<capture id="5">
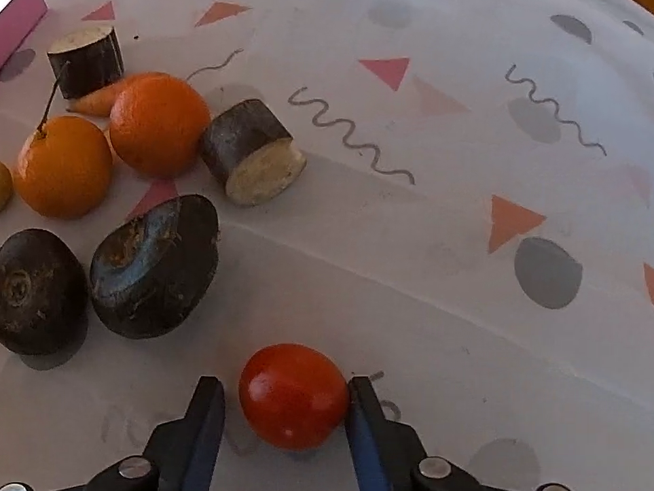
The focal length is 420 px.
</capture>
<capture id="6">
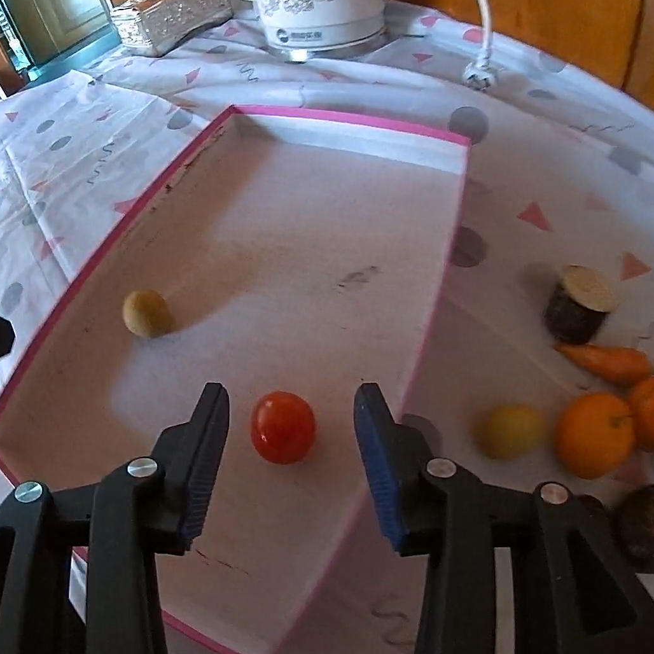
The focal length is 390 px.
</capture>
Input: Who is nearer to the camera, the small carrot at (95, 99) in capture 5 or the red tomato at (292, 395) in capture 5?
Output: Going with the red tomato.
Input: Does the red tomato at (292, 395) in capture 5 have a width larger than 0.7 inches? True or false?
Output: true
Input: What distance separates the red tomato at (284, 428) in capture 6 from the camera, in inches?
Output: Depth: 5.8 inches.
